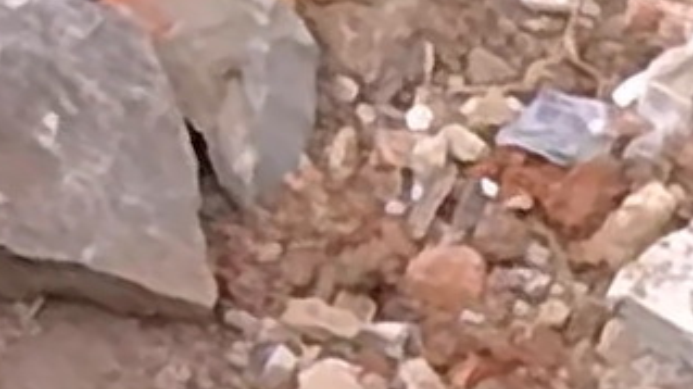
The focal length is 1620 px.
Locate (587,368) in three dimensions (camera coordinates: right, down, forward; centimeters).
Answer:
(18.2, 13.1, 122.1)

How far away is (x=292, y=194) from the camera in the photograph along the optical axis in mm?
1233

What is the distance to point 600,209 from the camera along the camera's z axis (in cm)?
127.0

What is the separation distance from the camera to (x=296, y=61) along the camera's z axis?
1.243 m

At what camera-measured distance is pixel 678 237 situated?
127.5cm

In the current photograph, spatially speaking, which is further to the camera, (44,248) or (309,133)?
(309,133)

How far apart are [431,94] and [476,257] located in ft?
0.551

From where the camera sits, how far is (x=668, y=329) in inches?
48.89

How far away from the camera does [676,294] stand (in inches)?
49.13

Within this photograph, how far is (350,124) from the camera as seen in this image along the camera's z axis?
128.5 centimetres

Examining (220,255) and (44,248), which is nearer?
(44,248)

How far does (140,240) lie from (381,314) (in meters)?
0.201

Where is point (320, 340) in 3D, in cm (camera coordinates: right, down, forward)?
(-1.9, 10.5, 116.6)

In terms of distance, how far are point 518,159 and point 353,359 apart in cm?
23.7

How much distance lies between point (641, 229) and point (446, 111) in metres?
0.193

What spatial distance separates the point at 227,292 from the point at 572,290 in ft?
0.891

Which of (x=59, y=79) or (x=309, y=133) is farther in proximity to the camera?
(x=309, y=133)

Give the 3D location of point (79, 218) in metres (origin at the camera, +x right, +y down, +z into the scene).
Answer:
(-0.178, 0.016, 1.082)

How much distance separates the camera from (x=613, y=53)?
54.29 inches

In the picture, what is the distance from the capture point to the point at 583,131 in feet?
4.313

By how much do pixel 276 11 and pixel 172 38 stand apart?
87mm
